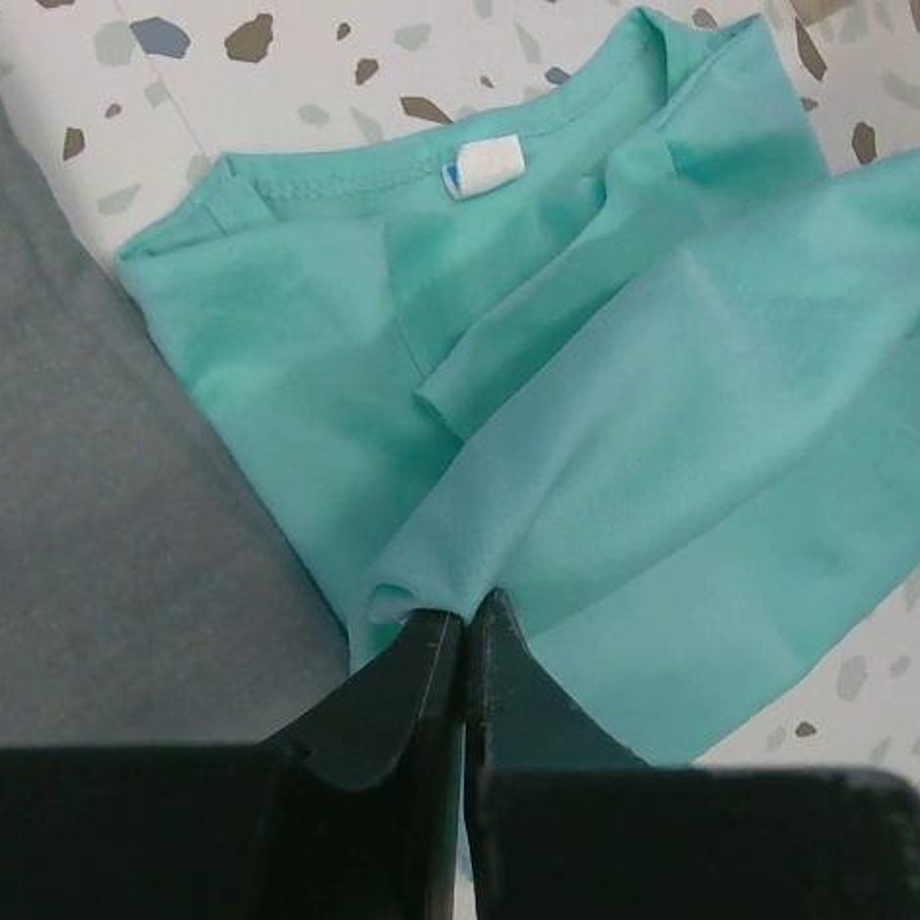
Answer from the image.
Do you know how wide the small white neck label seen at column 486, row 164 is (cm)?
The small white neck label seen at column 486, row 164: about 1.6 cm.
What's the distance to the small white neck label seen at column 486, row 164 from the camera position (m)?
The small white neck label seen at column 486, row 164 sits about 0.251 m away.
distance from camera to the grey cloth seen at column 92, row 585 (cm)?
About 19.3 cm from the camera.
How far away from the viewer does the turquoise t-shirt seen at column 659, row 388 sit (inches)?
It's 6.8 in away.
